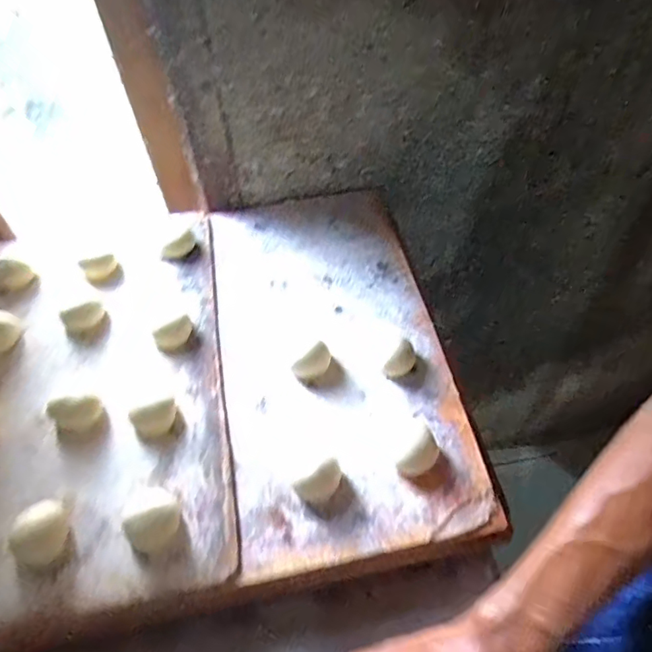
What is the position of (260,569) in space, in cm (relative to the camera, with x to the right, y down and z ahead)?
(-5.1, 19.0, 41.0)

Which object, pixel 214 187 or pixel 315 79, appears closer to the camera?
pixel 315 79

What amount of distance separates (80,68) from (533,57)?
0.529 metres

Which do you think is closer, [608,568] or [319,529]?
[608,568]

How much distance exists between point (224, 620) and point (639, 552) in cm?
31.2

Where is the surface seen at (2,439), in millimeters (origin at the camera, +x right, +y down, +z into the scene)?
(-294, 103, 480)

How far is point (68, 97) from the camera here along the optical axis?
666 millimetres

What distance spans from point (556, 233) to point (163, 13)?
1.858 ft

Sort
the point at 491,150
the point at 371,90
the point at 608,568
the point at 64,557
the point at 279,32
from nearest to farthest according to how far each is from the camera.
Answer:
the point at 608,568, the point at 64,557, the point at 279,32, the point at 371,90, the point at 491,150

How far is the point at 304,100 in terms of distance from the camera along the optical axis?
0.585 metres

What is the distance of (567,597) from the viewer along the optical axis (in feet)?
1.125

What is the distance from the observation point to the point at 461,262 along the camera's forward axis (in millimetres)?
805

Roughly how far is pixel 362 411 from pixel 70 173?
1.755ft

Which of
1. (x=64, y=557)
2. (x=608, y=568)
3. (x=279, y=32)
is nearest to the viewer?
(x=608, y=568)

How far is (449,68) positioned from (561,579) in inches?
20.11

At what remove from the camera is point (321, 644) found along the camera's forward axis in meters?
0.422

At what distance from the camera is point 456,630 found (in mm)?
366

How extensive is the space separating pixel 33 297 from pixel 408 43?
1.651ft

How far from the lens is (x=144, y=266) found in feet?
1.985

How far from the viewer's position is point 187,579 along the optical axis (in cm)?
40.2

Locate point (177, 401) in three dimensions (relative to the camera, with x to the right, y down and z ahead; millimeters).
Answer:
(-139, 70, 491)

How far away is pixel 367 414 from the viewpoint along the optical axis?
0.482 metres
